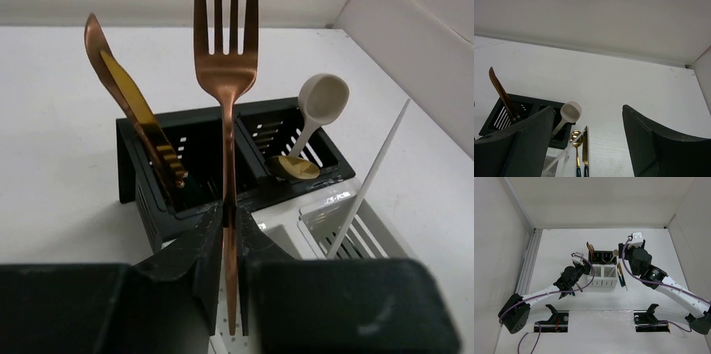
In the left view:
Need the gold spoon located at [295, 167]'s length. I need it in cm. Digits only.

3.7

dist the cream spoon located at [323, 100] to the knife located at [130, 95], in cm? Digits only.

17.1

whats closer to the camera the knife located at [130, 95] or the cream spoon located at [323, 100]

knife

